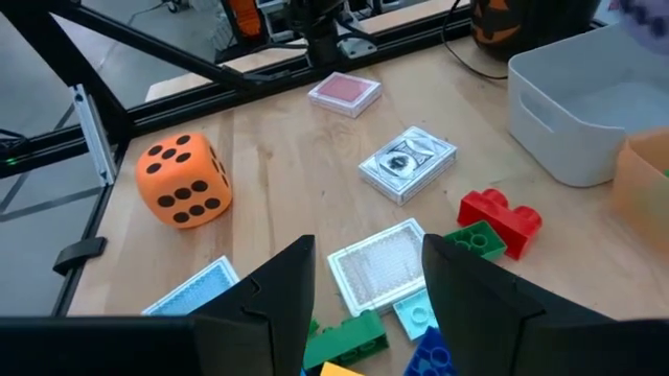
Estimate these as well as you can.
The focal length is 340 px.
From the camera's view, is the blue plastic brick at pixel (414, 312) to the left of my hand?
Answer: No
gripper needs to line up with the green brick at pixel (477, 236). which way should it move sideways, left or right?
Answer: Right
To get the green brick at pixel (477, 236) to the blue plastic brick at pixel (414, 312), which way does it have to go in the frame: down or up?
Answer: Down
